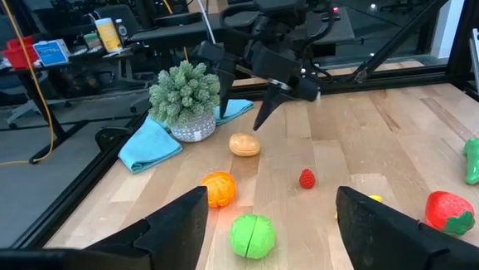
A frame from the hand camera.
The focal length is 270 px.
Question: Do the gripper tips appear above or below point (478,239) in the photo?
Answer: above

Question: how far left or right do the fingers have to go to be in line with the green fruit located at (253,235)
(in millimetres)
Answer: 7mm to the left

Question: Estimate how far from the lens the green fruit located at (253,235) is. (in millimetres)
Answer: ~283mm

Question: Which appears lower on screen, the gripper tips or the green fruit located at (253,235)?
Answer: the green fruit located at (253,235)

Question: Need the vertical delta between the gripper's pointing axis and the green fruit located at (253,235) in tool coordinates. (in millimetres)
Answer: 124mm down

